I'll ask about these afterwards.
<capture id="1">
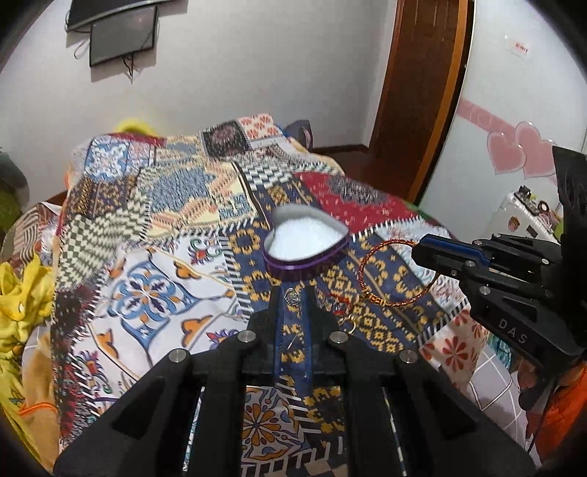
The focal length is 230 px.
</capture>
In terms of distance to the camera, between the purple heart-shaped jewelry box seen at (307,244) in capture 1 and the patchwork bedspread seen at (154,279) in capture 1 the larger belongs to the purple heart-shaped jewelry box.
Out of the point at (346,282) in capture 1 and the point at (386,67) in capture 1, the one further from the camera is the point at (386,67) in capture 1.
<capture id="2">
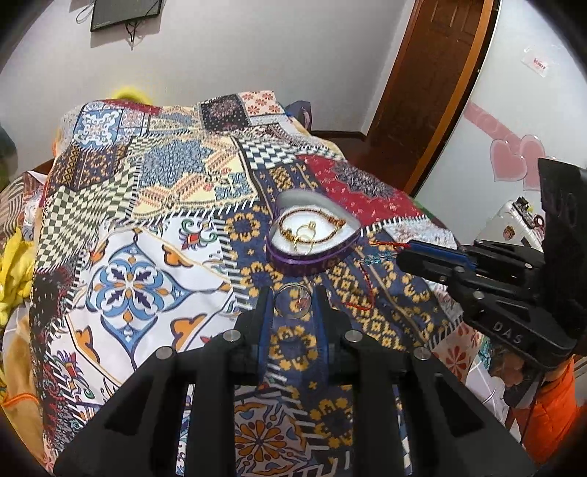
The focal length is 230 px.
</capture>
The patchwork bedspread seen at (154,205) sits 9.8 inches from the camera.
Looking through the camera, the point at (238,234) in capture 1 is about 11.4 inches away.
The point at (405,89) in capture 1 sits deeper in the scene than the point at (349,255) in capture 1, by 47.6 inches.
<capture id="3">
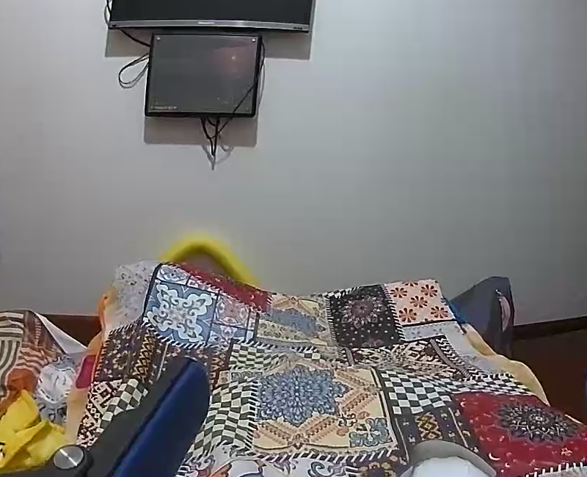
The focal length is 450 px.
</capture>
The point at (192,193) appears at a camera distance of 63.8 inches.
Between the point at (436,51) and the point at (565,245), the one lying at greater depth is the point at (565,245).
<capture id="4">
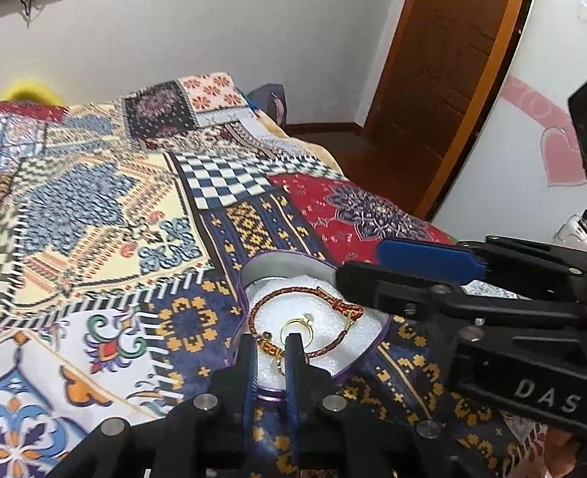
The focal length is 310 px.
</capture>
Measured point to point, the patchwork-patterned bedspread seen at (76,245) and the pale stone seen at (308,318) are 7.6 inches apart.
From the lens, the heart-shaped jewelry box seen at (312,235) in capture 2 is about 9.1 inches away.
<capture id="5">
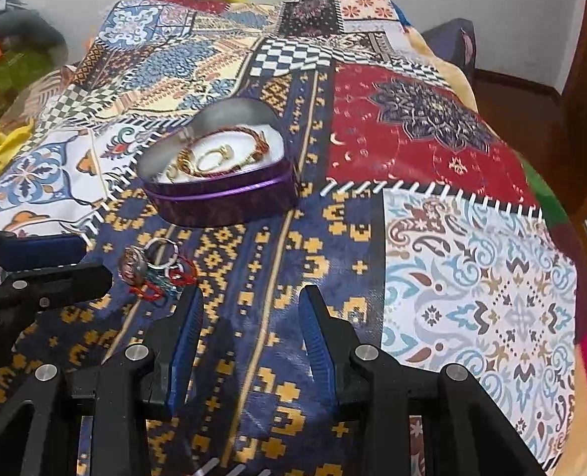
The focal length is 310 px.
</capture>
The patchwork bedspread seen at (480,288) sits 4.9 inches from the camera.
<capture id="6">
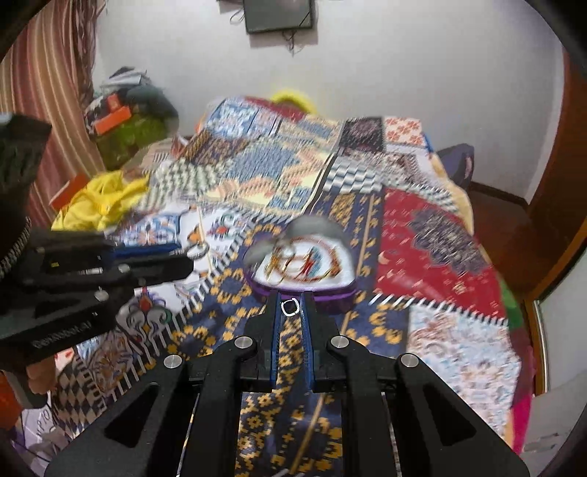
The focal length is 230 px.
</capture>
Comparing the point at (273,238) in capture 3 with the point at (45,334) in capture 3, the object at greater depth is the point at (273,238) in capture 3.
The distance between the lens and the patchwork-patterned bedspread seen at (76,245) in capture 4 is 8.0 inches.
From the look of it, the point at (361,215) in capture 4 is 11.8 inches from the camera.
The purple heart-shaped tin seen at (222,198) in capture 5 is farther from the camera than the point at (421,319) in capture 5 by 1.5 inches.
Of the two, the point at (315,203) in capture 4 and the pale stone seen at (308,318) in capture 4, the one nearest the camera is the pale stone seen at (308,318) in capture 4.
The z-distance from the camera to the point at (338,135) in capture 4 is 83.0 inches.
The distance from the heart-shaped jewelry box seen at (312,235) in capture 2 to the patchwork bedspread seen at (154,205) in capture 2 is 8.0 inches.
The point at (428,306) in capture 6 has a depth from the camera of 6.3 inches.
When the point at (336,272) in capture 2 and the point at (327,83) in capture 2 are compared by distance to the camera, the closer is the point at (336,272) in capture 2.
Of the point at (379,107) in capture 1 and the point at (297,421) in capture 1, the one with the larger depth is the point at (379,107) in capture 1.
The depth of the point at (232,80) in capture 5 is 11.2 inches.
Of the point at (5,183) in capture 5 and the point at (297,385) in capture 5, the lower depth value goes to the point at (297,385) in capture 5.
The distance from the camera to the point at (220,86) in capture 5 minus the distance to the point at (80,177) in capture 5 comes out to 2.4 inches.
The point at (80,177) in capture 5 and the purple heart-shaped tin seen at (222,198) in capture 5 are 6.3 inches apart.
